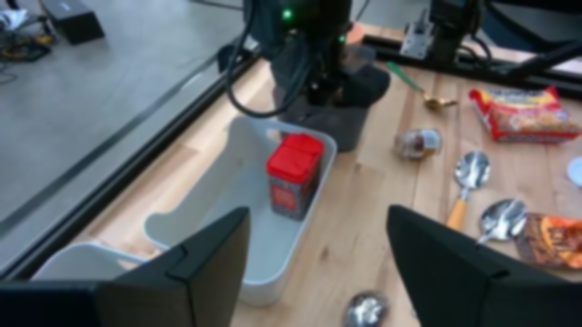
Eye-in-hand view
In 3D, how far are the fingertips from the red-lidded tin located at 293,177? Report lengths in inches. 7.6
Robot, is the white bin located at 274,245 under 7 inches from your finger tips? no
